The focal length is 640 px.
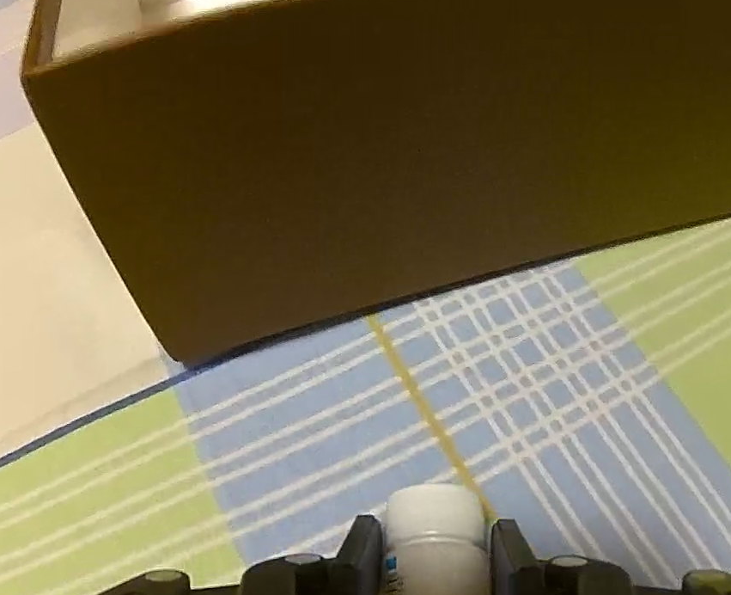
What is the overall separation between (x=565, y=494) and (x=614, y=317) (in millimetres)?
75

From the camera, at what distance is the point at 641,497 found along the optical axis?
0.191 metres

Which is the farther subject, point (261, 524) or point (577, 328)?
point (577, 328)

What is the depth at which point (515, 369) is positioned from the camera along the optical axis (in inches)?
8.71

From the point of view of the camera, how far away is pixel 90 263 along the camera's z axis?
0.841ft

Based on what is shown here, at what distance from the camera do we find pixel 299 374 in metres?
0.224

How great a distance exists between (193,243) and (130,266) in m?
0.020

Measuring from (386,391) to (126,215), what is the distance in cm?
10.6

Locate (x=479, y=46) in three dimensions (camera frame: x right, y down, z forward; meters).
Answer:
(0.027, -0.063, 0.149)

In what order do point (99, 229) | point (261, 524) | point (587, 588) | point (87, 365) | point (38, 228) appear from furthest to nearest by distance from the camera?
point (38, 228) > point (87, 365) > point (261, 524) > point (99, 229) > point (587, 588)

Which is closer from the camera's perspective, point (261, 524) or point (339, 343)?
point (261, 524)

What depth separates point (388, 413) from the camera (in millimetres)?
213

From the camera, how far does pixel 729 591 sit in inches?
2.96

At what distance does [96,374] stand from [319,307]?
0.294 feet

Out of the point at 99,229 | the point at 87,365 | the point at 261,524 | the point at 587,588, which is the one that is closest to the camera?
the point at 587,588

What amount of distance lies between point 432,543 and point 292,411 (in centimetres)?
10.3

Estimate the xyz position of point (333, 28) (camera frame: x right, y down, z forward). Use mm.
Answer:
(-8, -59, 133)

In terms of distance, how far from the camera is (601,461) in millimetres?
199

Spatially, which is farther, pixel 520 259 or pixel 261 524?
pixel 520 259

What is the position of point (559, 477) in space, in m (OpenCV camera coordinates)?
(0.063, 0.058, 0.196)

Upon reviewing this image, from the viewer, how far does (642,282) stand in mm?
241

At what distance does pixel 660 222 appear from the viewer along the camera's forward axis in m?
0.245

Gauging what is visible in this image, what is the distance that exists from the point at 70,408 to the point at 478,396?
0.150 metres
